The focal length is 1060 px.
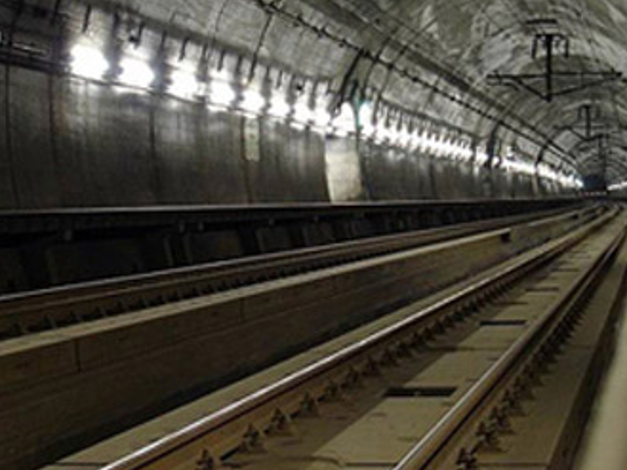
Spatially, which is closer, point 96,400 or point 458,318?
point 96,400

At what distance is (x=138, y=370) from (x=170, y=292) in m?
3.48

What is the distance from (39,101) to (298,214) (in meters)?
5.08

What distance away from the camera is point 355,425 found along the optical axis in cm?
663

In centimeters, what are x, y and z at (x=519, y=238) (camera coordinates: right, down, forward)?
(473, 8, 2455)

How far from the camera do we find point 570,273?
1516cm

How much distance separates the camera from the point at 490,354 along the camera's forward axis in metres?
8.83

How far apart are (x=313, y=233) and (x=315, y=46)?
6750 mm

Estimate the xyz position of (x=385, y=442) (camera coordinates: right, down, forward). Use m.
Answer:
(0.41, 1.18, 6.09)

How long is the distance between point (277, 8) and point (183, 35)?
3.08 metres

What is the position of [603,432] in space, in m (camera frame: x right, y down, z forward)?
(0.47, 0.32, 1.73)

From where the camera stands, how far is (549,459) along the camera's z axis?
5.26 metres

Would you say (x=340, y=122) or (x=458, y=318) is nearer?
(x=458, y=318)

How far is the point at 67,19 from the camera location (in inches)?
653

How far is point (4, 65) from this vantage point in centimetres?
1545

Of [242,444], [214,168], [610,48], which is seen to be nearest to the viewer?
[242,444]

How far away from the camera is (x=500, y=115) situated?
4829 cm

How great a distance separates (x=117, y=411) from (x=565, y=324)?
4345 mm

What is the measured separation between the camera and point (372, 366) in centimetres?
845

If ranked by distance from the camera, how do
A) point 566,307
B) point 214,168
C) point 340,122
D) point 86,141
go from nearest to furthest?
point 566,307, point 86,141, point 214,168, point 340,122

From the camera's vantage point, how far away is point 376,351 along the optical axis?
8709 mm

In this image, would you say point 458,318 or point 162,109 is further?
point 162,109

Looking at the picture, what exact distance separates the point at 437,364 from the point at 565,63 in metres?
37.9
